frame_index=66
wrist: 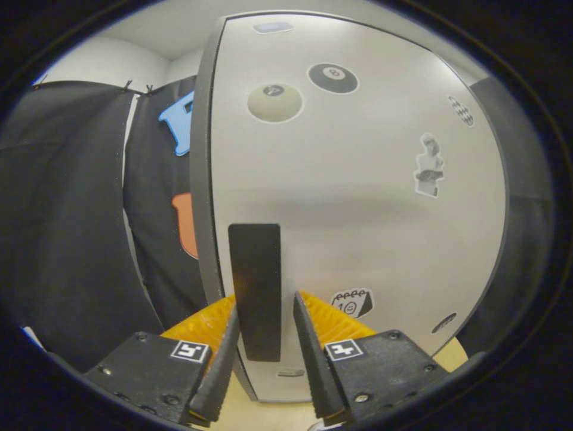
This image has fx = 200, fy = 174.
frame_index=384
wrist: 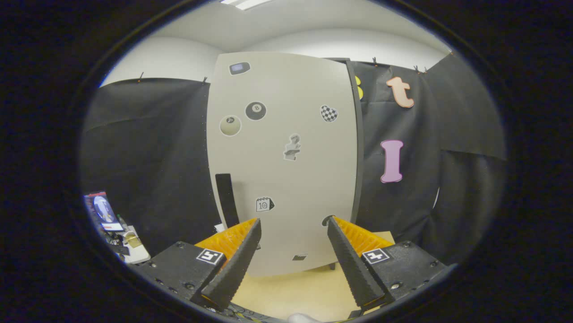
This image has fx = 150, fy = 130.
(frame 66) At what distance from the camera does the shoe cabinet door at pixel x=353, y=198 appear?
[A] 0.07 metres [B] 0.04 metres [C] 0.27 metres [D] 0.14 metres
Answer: D
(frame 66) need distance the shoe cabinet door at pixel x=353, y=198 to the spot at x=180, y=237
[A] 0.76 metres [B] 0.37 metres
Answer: A
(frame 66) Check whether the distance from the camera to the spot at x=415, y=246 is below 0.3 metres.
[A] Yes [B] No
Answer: A
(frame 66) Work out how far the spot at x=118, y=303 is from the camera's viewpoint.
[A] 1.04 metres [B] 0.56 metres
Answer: B
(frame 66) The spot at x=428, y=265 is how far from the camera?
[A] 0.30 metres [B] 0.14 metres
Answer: B
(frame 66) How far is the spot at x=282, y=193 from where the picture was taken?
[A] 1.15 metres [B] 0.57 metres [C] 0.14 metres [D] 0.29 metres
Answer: C
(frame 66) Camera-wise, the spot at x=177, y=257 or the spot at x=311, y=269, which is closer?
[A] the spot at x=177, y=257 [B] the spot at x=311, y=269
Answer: B
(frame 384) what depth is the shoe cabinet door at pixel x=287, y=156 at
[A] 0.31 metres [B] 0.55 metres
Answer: A
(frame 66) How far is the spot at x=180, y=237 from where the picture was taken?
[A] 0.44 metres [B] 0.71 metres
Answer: B
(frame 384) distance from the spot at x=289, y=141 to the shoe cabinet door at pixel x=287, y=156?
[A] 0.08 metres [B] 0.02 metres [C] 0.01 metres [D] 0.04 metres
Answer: D
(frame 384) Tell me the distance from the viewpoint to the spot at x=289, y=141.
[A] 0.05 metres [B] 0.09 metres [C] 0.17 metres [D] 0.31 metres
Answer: D
